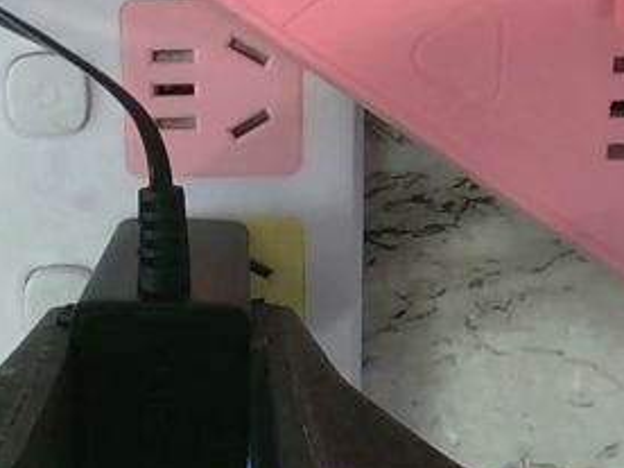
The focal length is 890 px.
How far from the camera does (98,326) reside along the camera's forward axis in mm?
122

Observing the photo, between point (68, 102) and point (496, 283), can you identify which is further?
point (496, 283)

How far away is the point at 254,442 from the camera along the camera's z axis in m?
0.126

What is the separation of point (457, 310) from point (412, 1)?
0.087 metres

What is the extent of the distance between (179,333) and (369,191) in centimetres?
8.5

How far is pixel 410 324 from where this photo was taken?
202 mm

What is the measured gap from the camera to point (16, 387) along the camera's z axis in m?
0.104

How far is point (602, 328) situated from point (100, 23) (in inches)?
4.49

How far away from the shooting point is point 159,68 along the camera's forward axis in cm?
16.0

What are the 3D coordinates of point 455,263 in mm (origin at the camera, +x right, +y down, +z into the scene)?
(30, 6, 194)

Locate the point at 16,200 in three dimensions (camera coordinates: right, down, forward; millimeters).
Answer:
(-57, -7, 166)

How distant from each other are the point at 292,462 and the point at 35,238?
0.097 meters

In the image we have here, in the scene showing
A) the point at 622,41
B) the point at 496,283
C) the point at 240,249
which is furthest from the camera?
the point at 496,283

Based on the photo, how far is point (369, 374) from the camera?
0.210 m

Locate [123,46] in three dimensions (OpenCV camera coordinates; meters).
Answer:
(-0.034, -0.034, 0.158)

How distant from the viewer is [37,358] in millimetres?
115

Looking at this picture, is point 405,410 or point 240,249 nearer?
point 240,249

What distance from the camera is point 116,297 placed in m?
0.124

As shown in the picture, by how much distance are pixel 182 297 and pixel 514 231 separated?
0.085m

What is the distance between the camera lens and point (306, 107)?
0.165 metres

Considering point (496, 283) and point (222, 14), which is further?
point (496, 283)

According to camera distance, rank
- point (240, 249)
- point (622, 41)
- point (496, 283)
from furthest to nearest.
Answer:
point (496, 283) → point (240, 249) → point (622, 41)

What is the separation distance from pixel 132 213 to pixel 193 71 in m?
0.030
